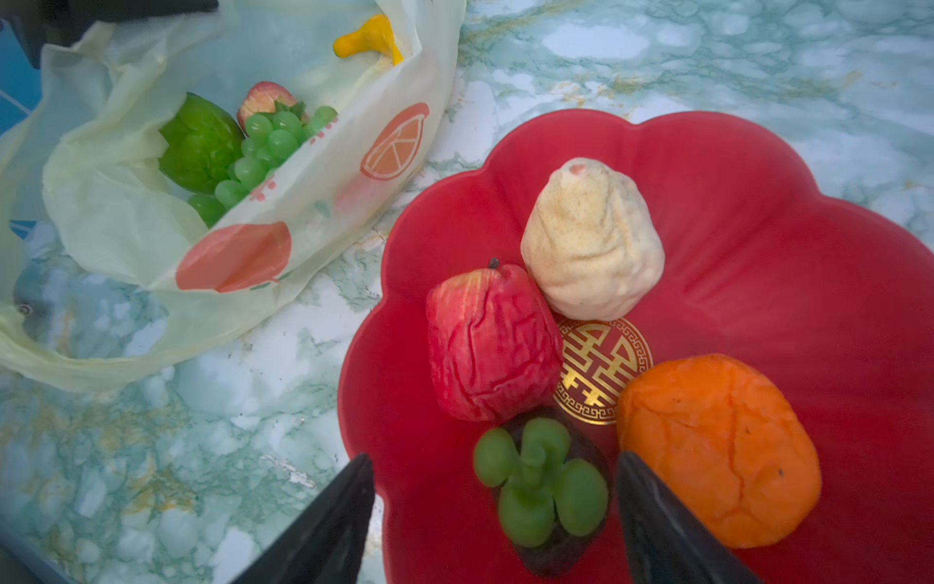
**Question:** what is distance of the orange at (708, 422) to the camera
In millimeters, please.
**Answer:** 123 mm

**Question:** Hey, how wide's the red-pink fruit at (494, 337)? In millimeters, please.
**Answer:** 61 mm

